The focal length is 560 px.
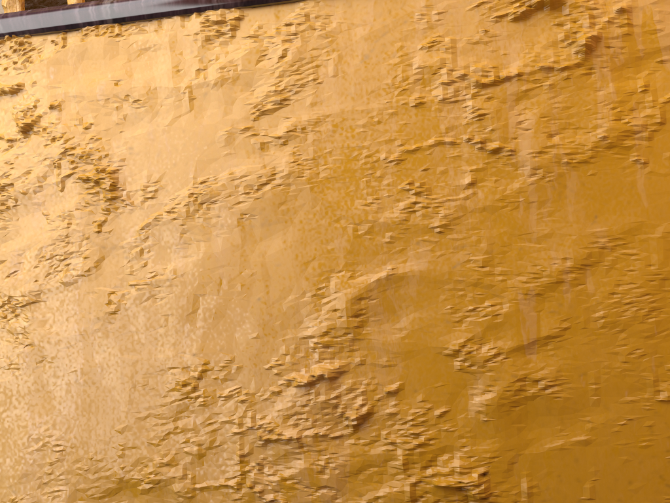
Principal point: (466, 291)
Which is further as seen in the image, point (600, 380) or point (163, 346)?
point (163, 346)

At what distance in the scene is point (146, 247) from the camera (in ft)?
3.36

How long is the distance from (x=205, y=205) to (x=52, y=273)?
318 millimetres

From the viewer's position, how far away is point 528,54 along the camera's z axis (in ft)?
3.18

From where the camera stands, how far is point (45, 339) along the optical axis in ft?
3.39

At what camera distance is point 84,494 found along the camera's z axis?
1024mm

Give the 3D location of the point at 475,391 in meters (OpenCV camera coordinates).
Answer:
(0.01, 0.17, 0.96)

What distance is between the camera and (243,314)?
101 centimetres

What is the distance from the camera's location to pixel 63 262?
3.40 feet

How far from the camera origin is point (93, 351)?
1029 millimetres

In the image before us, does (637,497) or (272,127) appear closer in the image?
(637,497)

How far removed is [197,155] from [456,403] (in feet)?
2.15

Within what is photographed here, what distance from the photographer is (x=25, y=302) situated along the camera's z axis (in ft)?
3.39

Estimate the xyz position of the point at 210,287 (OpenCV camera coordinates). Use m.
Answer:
(-0.47, -0.01, 1.01)

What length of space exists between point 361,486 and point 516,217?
540 millimetres

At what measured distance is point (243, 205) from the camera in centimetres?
101

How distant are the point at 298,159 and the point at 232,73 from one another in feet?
0.67

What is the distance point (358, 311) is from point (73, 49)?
741 mm

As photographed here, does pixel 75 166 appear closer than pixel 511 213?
No

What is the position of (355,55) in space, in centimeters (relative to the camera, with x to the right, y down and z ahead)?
(-21, -42, 100)

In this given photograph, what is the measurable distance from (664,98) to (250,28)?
0.75 metres
